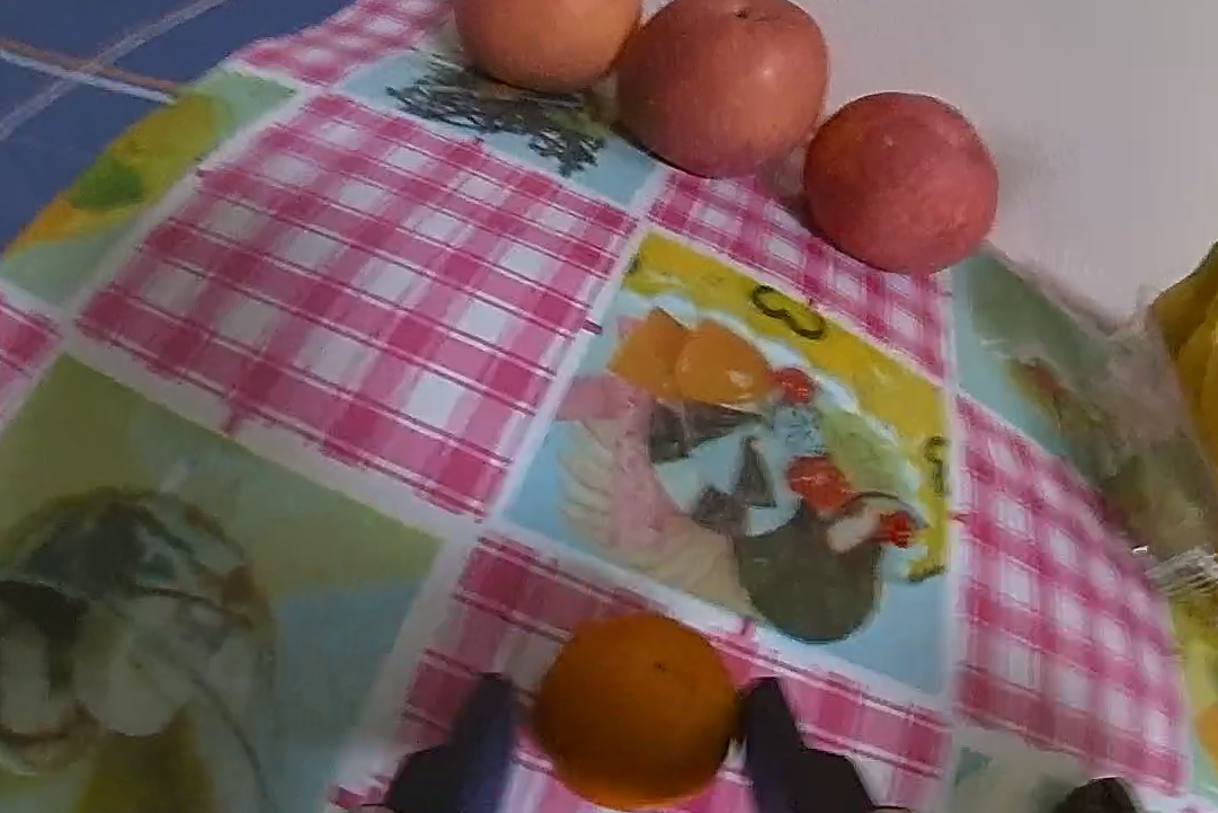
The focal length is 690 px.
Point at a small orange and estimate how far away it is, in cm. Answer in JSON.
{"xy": [638, 700], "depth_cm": 10.8}
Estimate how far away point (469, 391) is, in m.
0.154
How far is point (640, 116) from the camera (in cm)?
22.0
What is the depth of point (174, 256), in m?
0.146
